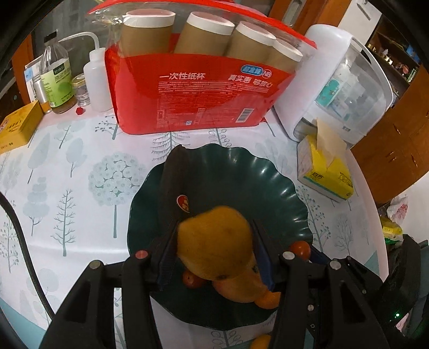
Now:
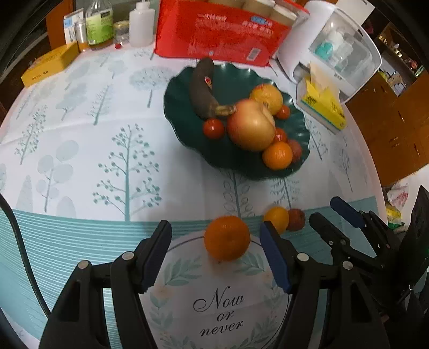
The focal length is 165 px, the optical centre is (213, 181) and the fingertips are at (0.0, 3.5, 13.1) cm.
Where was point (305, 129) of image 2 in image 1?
[308, 228]
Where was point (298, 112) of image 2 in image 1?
[301, 207]
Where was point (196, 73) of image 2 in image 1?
[164, 187]
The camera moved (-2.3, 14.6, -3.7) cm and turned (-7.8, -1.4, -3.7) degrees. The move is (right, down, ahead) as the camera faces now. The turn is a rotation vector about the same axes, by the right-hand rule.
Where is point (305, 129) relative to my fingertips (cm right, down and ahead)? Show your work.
In image 1: (308, 228)
Lens distortion: too large to triangulate
Depth by eye ≈ 24.8 cm
Right of the camera ≈ 16.2 cm
Down from the camera ≈ -9.3 cm
Offset = (right, down, depth) − fingertips = (16.2, -9.3, 24.8) − (0.0, 3.5, 13.1) = (16.2, -12.8, 11.7) cm
Between the fingers? no
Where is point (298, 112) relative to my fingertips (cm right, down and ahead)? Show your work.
In image 1: (301, 207)
Lens distortion: too large to triangulate
Depth by eye ≈ 26.2 cm
Right of the camera ≈ 16.0 cm
Down from the camera ≈ -13.1 cm
Offset = (right, down, depth) − fingertips = (16.0, -13.1, 26.2) − (0.0, 3.5, 13.1) = (16.0, -16.6, 13.1) cm
Between the fingers? no
